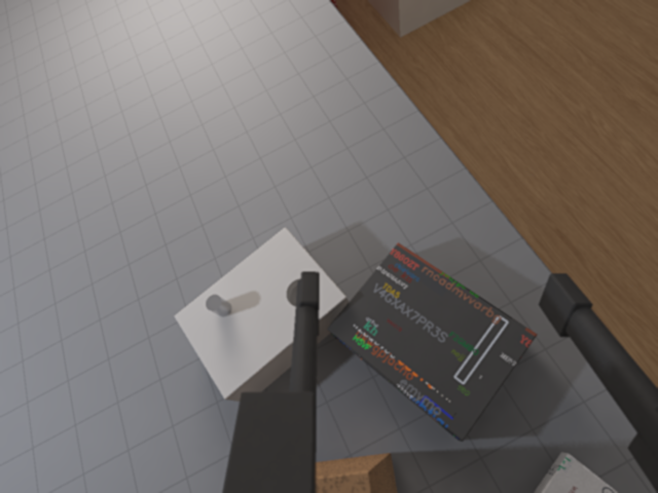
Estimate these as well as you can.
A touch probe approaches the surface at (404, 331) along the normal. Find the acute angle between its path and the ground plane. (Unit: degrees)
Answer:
90
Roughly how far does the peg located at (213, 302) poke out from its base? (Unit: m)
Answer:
0.017
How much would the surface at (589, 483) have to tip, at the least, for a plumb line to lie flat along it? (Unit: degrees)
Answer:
90
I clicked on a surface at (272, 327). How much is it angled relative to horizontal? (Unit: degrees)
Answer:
0
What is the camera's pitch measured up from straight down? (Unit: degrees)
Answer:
26
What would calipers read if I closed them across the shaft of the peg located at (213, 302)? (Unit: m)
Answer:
0.011
